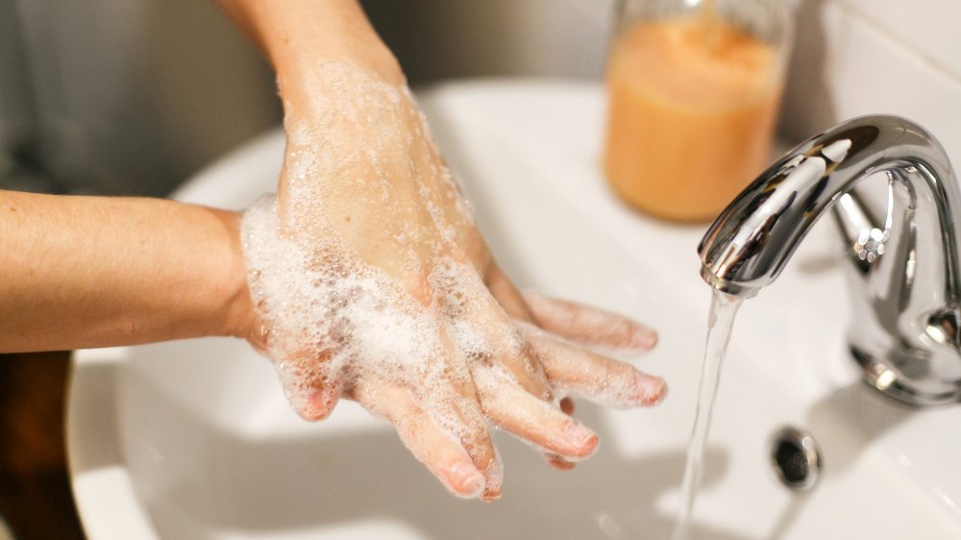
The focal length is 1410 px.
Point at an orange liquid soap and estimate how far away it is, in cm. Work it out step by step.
Position in the image: (688, 114)
Opposite edges: (665, 218), (711, 18)
Apparent size = sqrt((711 - 665)^2 + (218 - 18)^2) = 205 px
True size ≈ 9.5 cm
Depth = focal length * true size / apparent size = 1410 * 9.5 / 205 = 65.3 cm
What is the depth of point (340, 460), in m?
0.657
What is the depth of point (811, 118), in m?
0.700
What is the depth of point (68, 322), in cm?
51.4
